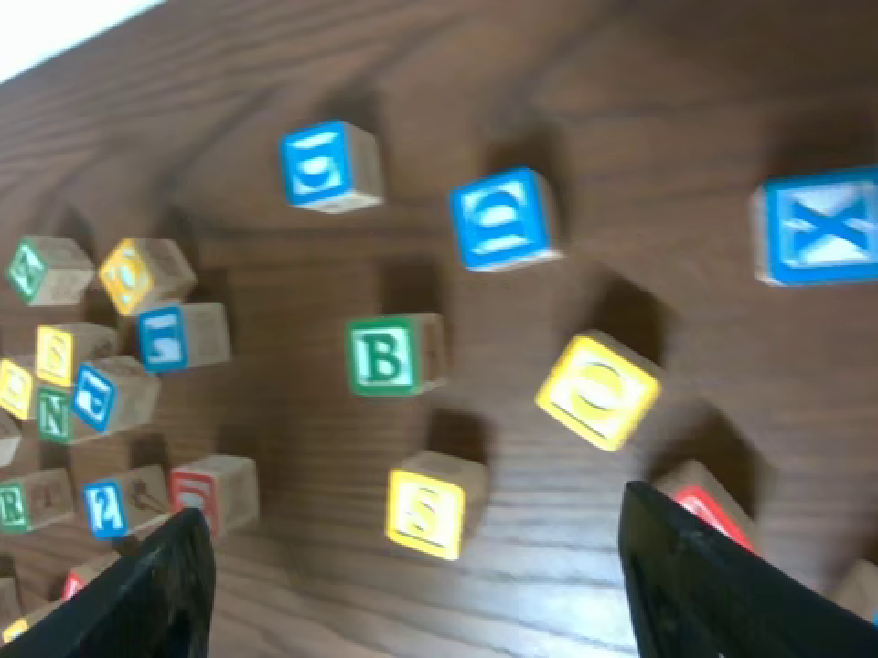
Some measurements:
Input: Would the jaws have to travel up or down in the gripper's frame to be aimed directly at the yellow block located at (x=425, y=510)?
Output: Down.
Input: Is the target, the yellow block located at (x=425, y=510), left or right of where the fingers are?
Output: Right.
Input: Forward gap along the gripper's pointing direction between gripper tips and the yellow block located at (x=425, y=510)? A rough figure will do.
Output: Approx. 11 centimeters.
